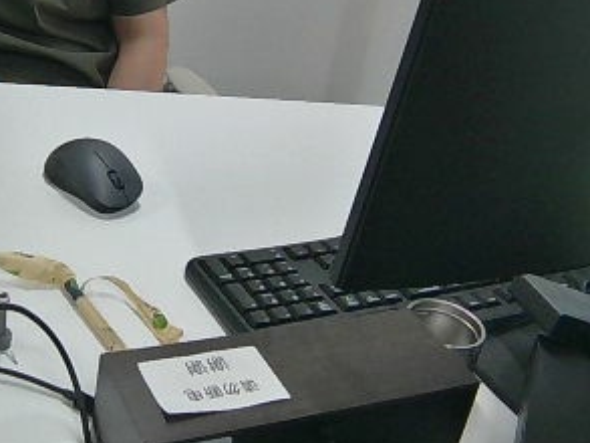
> The point at (450, 222) is how far from the camera?
Options: 15.4 inches | 30.2 inches | 21.6 inches | 42.3 inches
21.6 inches
> The point at (15, 107) is how far from the camera?
Options: 75.0 inches | 38.3 inches
38.3 inches
> The point at (301, 391) is how far from the camera?
Options: 41.6 inches | 22.2 inches
22.2 inches
> The point at (55, 242) is how far from the camera?
Options: 20.2 inches | 13.5 inches | 45.2 inches | 30.3 inches
30.3 inches
> The point at (562, 437) is how far from the camera?
Options: 24.8 inches | 43.1 inches
24.8 inches
> The point at (17, 363) is how far from the camera?
Options: 114.3 inches | 11.6 inches | 53.3 inches | 24.8 inches
24.8 inches
